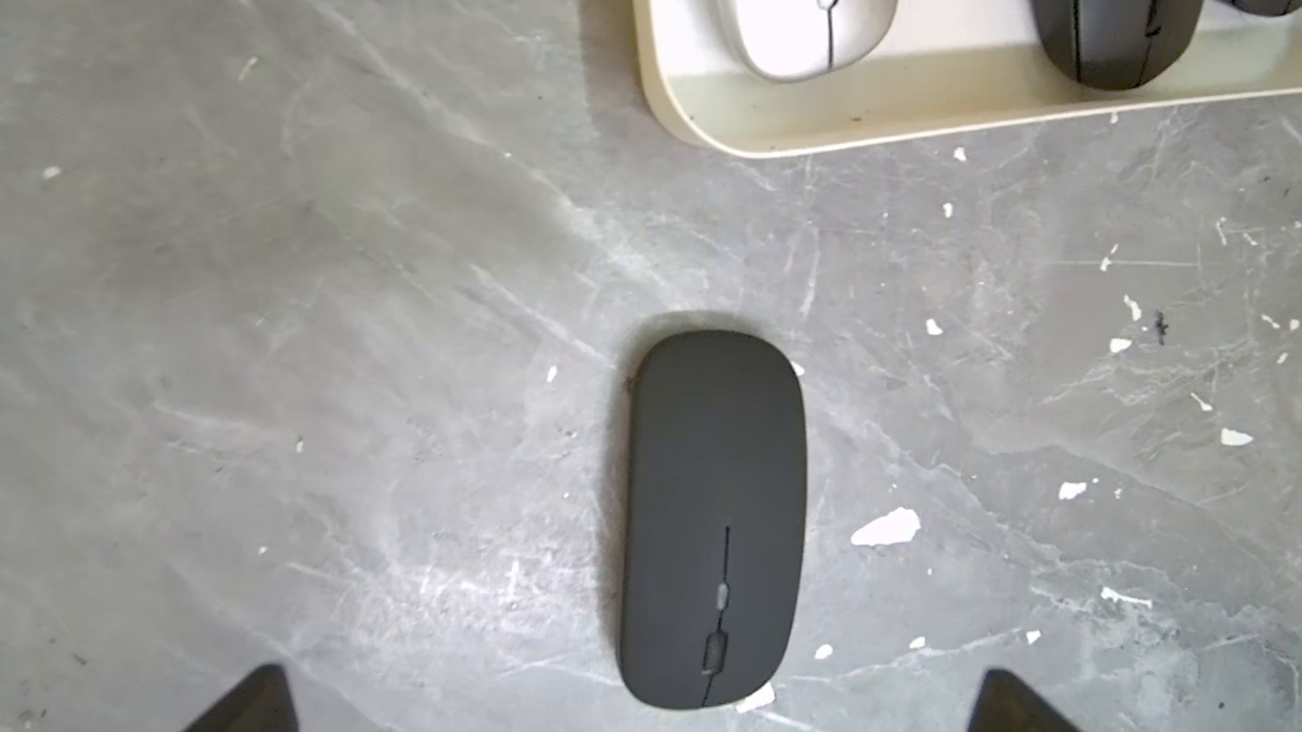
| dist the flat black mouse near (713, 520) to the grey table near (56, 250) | 0.19 metres. |
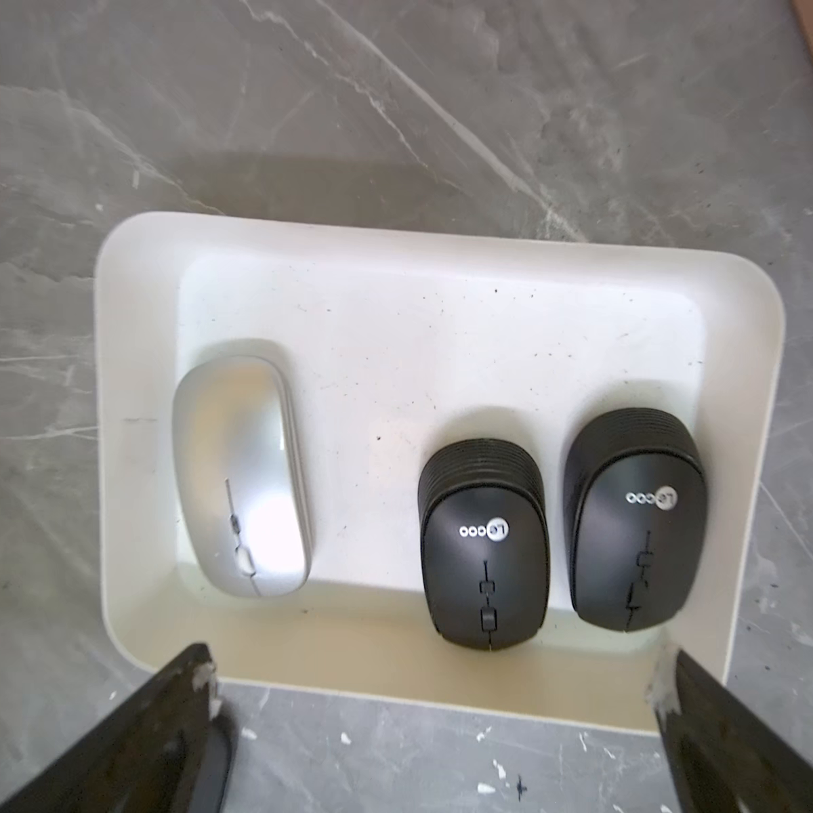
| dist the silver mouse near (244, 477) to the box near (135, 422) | 0.06 metres. |
